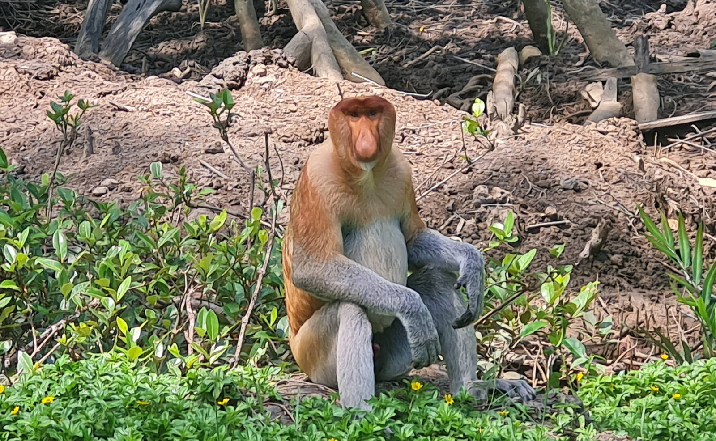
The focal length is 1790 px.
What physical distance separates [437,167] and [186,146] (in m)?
1.79

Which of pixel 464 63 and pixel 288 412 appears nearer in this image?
pixel 288 412

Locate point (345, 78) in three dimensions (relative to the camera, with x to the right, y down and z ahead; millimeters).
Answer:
(-113, -1254, 15891)

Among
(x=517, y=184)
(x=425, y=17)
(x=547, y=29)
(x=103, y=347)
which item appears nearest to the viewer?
(x=103, y=347)

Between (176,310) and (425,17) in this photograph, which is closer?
(176,310)

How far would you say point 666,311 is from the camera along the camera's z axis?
33.2 ft

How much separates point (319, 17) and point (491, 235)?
6.04 m

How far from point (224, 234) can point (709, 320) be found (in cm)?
347

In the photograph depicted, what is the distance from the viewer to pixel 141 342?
866 cm

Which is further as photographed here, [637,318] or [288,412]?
[637,318]

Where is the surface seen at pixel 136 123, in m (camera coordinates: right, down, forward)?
(-1.66, -0.73, 13.45)

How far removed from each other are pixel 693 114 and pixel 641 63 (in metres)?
1.29

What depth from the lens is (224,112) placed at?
44.5 ft

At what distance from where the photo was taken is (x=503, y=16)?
1959cm

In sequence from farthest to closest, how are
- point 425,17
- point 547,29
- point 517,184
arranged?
point 425,17, point 547,29, point 517,184

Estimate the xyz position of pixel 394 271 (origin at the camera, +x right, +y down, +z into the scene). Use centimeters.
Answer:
(15, 22, 756)

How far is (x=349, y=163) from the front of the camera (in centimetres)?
707

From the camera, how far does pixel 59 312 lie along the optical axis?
845 cm

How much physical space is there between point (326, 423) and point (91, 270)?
2.66m

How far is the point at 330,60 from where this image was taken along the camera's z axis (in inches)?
607

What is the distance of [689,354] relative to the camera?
8586 millimetres

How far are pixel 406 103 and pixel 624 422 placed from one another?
295 inches

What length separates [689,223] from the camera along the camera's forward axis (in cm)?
1156
